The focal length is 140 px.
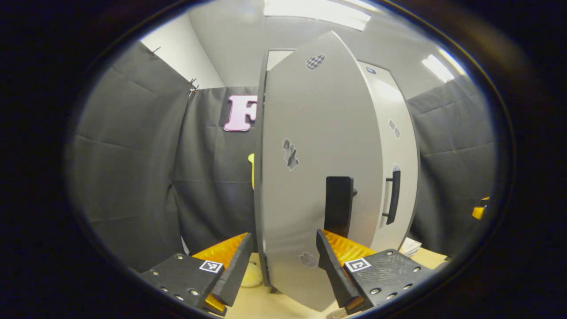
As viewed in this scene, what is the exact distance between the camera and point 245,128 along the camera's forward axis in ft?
3.06

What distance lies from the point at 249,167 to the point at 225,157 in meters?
0.17

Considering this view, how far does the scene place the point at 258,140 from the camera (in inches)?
13.46

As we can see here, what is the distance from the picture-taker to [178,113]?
0.77 meters

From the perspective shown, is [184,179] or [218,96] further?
[218,96]

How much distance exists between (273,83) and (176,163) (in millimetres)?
860

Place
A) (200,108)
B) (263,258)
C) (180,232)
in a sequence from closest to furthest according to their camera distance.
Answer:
(263,258) → (180,232) → (200,108)

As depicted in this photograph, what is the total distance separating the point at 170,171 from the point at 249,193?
562 millimetres

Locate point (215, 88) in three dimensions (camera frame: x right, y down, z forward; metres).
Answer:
(-0.582, -0.715, 0.975)

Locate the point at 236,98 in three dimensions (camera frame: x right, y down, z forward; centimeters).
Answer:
(-36.8, -56.7, 97.8)

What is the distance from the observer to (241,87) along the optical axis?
1.04m

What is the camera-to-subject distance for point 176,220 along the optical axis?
2.118ft

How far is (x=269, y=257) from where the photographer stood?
1.007 ft

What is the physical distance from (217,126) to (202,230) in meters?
0.82

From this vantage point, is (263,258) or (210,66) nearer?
(263,258)

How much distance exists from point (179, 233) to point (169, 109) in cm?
95.0

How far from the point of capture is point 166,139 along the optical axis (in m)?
0.68

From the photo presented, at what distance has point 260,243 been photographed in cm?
32.0

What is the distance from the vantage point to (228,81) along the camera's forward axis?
2427mm

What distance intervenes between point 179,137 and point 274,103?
34.29 inches

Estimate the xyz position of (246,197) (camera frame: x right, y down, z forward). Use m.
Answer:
(-0.225, 0.252, 0.822)

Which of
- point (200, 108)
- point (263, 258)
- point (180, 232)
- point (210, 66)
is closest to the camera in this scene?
point (263, 258)
